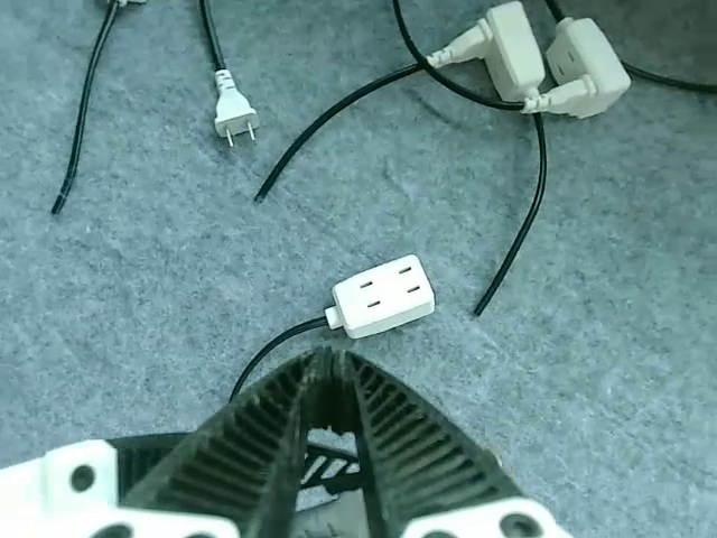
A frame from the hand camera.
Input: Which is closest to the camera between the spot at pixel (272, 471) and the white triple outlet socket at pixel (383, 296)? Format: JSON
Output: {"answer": "spot at pixel (272, 471)"}
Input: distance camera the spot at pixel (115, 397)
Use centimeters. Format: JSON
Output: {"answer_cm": 26.6}
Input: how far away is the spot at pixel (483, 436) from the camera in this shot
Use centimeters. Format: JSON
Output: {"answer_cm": 27.0}
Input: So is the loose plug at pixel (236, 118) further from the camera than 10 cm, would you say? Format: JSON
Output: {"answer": true}
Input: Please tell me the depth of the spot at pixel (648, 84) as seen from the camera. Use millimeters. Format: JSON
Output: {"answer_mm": 301}
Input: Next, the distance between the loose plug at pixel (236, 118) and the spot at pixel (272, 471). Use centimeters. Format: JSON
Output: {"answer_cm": 23.4}
